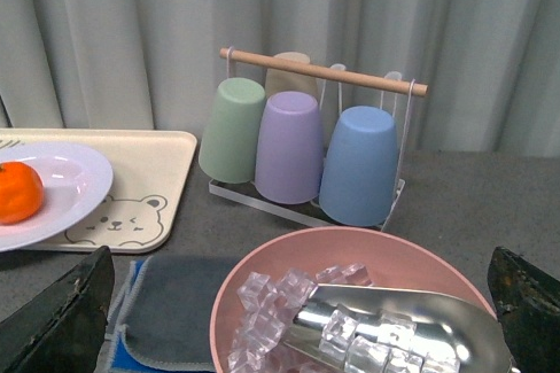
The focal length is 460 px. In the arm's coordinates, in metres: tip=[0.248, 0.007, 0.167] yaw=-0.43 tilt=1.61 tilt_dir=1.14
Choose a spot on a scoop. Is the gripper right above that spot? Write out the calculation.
Scoop: at (367, 334)
Spot straight below the gripper: below the image
Gap right in the image ≈ 0.065 m
Gap up in the image ≈ 0.144 m
Image right, in the arm's axes = (cos(yaw), sin(yaw)) = (cos(-0.43), sin(-0.43)) = (0.909, -0.417)
Image up, in the arm's axes = (-sin(yaw), cos(yaw)) = (0.417, 0.909)
Move = gap right * image right + gap up * image up = 0.065 * (0.909, -0.417) + 0.144 * (0.417, 0.909) = (0.119, 0.104) m
New position = tip + move = (0.248, 0.007) + (0.119, 0.104) = (0.367, 0.111) m
Length of the move = sqrt(0.119^2 + 0.104^2) = 0.158 m
Lined up (within 0.02 m)? 0.158 >= 0.02, so no
